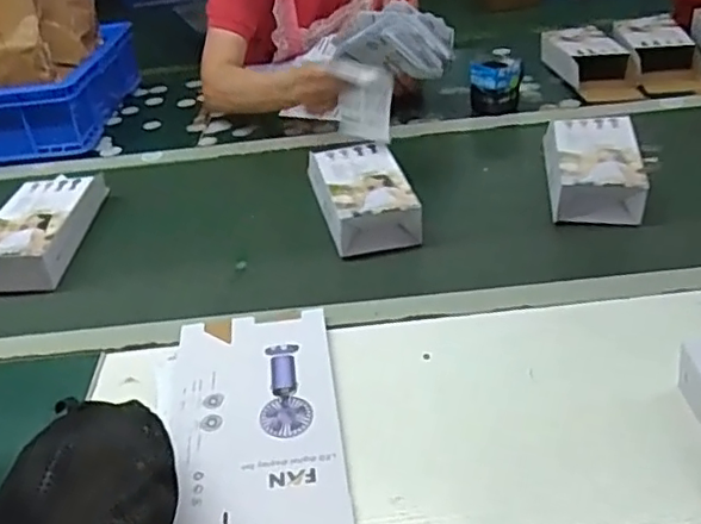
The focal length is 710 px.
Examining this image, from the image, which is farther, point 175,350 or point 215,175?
point 215,175

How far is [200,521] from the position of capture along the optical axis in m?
0.535

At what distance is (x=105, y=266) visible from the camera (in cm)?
102.6

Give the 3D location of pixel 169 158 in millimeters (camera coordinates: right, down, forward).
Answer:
(-269, -154, 1052)

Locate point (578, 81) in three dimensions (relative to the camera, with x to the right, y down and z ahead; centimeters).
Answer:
(35.0, -27.7, 108.3)

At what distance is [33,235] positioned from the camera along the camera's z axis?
2.703 feet

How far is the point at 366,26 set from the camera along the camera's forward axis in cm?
104.2

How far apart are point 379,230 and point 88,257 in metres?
0.461

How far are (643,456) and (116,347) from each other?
0.502 meters

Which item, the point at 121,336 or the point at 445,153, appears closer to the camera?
the point at 121,336

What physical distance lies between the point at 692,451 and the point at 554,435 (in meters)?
0.103

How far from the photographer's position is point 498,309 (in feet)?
2.303

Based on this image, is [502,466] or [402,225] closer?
[502,466]

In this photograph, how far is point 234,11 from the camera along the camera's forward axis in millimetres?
1145

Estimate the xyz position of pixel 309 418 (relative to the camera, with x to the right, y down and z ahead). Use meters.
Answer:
(-0.036, 0.135, 0.609)

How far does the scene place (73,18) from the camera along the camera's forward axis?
1.159 m

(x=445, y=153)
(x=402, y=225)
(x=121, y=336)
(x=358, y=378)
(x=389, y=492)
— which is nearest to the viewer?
(x=389, y=492)

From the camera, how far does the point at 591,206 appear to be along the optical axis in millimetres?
791

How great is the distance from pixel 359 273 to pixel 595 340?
0.281m

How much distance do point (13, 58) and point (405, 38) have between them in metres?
0.563

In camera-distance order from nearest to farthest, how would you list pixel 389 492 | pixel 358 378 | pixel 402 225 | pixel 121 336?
pixel 389 492, pixel 358 378, pixel 121 336, pixel 402 225

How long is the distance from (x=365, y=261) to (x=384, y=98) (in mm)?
212

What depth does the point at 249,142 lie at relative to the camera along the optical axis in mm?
1077
